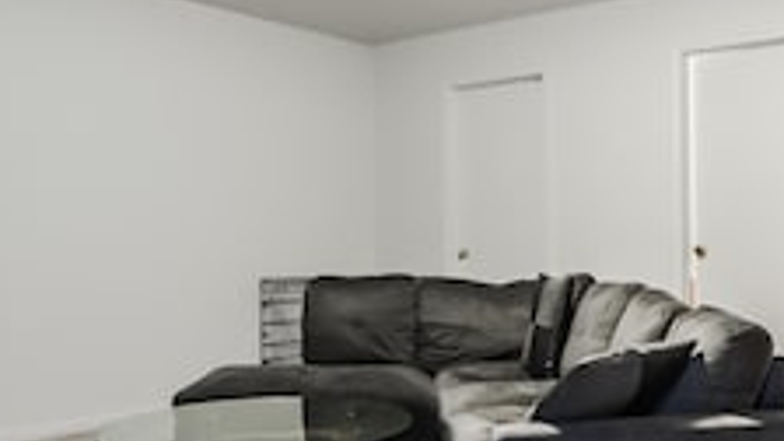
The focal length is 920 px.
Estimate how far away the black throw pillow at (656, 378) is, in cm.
218.9
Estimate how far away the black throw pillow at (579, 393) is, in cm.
208.6
